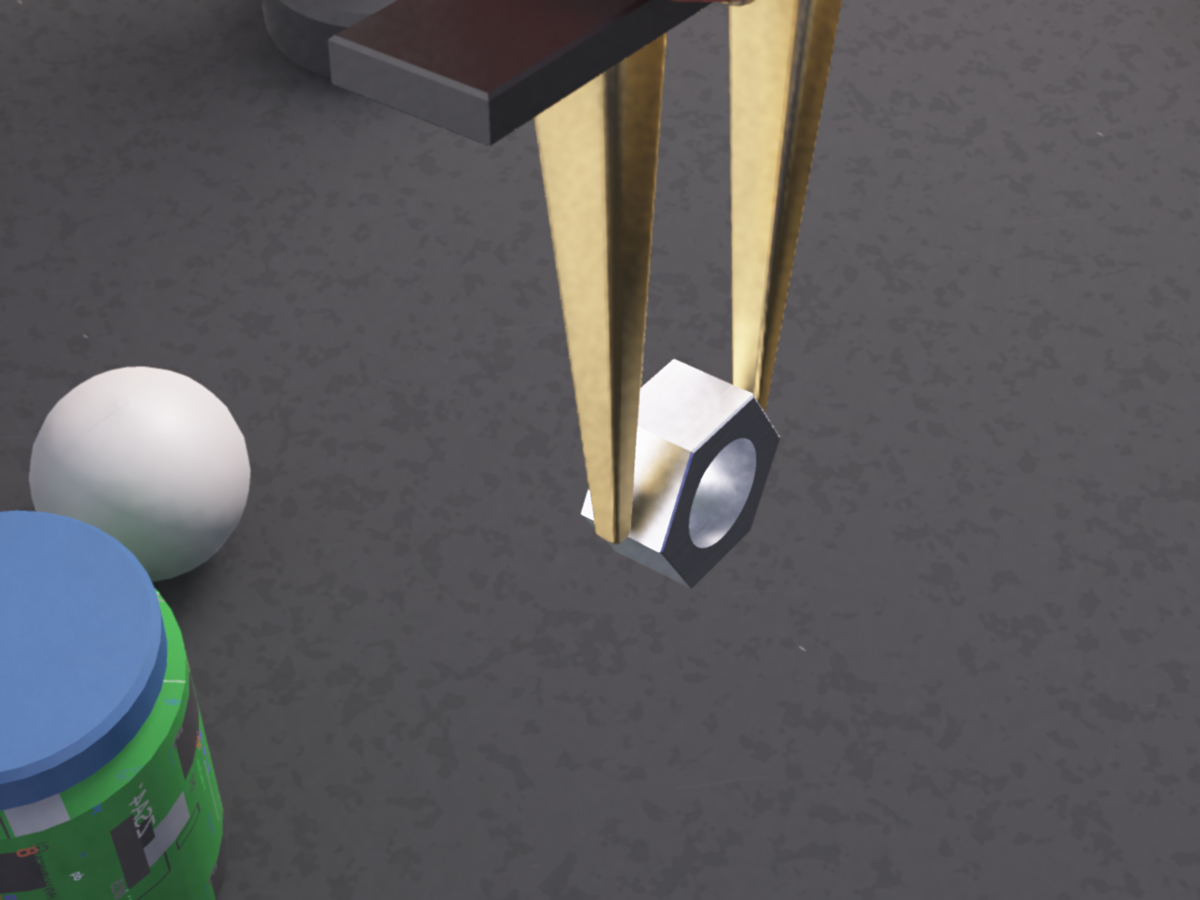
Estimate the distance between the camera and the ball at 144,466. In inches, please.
The depth is 24.4 inches.

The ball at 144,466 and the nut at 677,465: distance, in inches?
Straight line: 14.5 inches.

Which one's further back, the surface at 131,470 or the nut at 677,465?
The surface at 131,470 lies farther out.

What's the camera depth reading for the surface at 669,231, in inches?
Somewhere near 30.5 inches.

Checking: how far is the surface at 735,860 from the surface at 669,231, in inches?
About 10.3 inches.

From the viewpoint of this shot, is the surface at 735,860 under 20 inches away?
No

